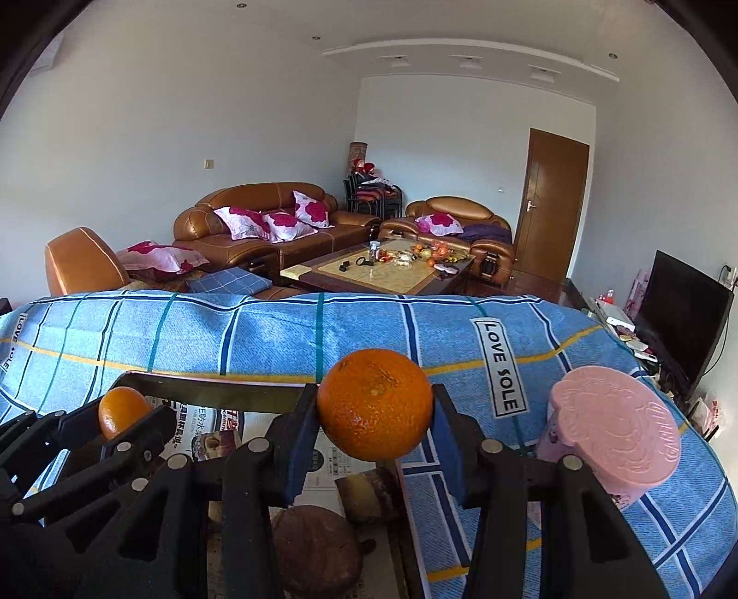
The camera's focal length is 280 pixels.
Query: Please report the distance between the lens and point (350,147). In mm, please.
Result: The depth of point (350,147) is 3789mm.
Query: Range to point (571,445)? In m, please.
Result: The distance from the camera to point (571,445) is 0.102m.
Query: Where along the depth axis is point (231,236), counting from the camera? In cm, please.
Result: From the viewpoint of this photo, point (231,236) is 191.5cm away.
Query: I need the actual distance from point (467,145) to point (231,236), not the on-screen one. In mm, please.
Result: As the crow flies, point (467,145) to point (231,236) is 3243mm.
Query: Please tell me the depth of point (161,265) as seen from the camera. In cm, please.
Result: Point (161,265) sits 103.6cm from the camera.
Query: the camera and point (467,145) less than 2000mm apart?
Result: No.
